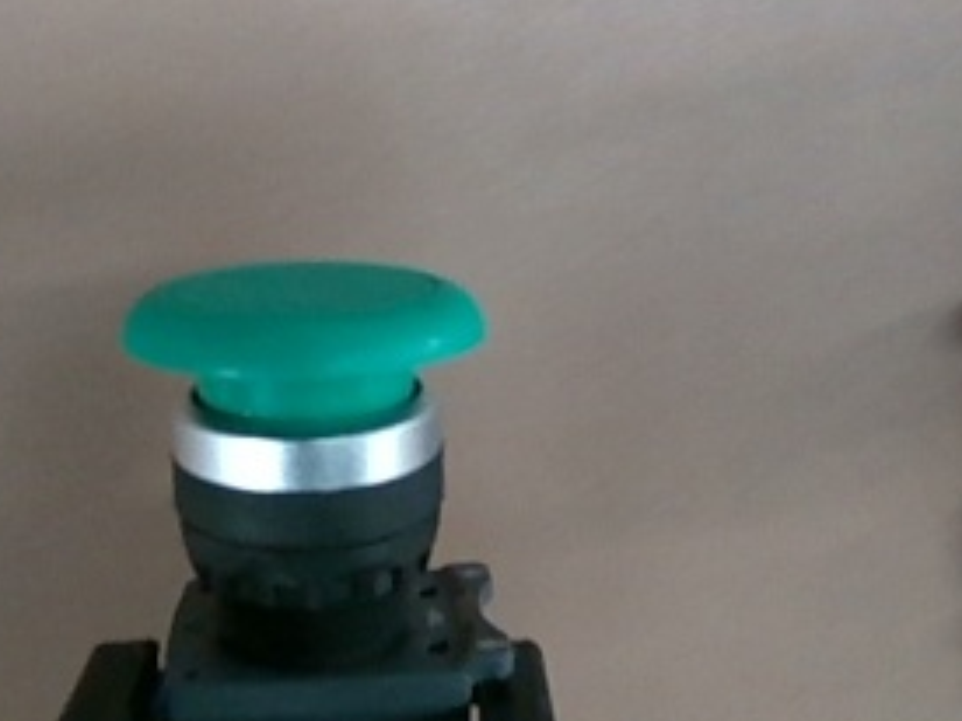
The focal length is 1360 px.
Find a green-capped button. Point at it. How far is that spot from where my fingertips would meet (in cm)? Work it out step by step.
Where the fingertips would meet: pixel (314, 712), depth ≈ 16.4 cm
Green-capped button: pixel (292, 344), depth ≈ 13.8 cm
Forward = object depth − fingertip depth = 13.8 − 16.4 = -2.6 cm
Right of the fingertips ≈ 0.0 cm
Down from the fingertips ≈ -4.7 cm
Straight-line distance = √(forward² + right² + down²) = √((-2.6)² + 0.0² + (-4.7)²) = 5.4 cm
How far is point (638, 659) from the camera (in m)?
0.254
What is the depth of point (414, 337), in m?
0.140
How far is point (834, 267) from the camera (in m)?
0.244
